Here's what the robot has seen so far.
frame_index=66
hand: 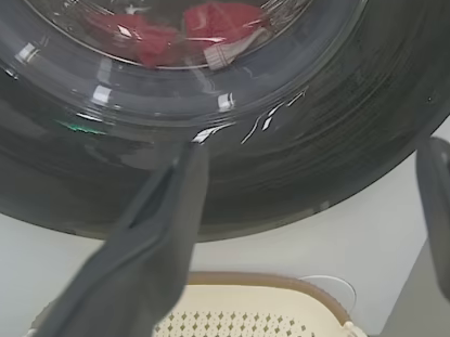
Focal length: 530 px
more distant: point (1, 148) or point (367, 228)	point (367, 228)
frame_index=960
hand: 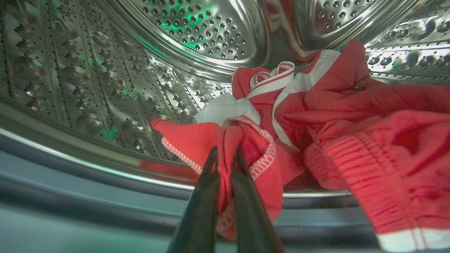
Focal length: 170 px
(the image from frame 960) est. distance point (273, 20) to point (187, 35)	15.4 centimeters
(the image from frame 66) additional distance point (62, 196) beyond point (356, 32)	6.8 centimeters
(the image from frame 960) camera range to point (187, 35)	31.3 centimeters
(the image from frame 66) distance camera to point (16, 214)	45.8 centimeters
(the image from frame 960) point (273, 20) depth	27.1 centimeters
